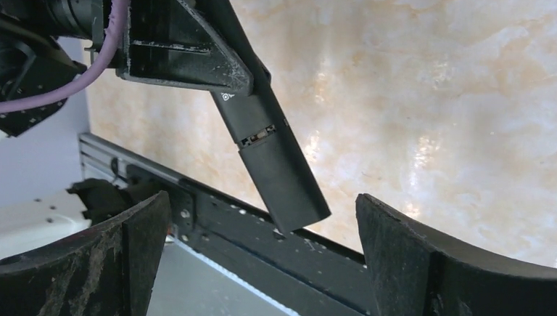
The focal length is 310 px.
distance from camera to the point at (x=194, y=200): 506 mm
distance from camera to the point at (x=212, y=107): 443 mm
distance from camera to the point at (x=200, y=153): 481 mm
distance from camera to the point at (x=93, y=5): 186 mm
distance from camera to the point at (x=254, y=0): 363 mm
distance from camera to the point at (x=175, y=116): 497 mm
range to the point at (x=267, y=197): 204 mm
